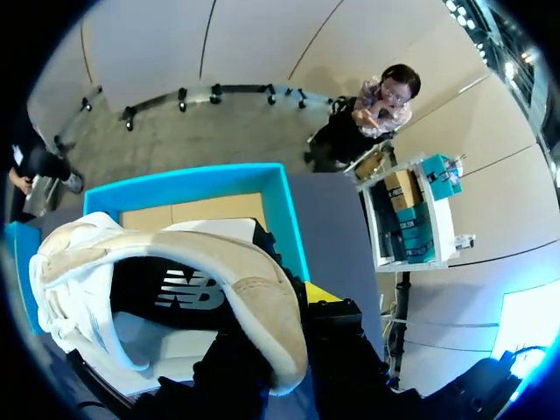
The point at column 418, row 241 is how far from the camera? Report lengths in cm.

111.1 cm

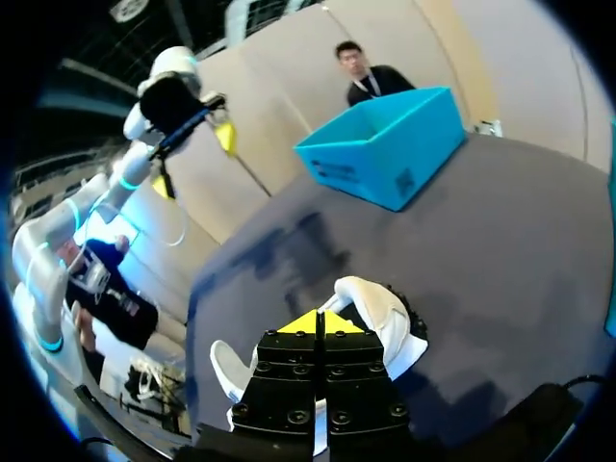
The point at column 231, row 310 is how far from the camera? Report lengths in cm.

43.3 cm

